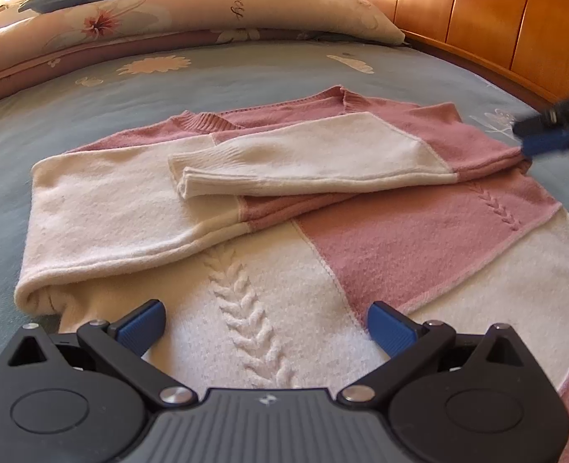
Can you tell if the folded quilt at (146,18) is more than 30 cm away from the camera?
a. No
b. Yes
b. Yes
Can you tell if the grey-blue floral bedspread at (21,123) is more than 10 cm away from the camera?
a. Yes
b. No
a. Yes
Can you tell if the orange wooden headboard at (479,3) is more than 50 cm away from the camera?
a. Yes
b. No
a. Yes
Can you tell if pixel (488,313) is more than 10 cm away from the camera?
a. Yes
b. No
a. Yes
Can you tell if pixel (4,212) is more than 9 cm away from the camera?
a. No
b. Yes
b. Yes
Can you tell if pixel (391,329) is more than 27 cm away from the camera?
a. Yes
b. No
b. No
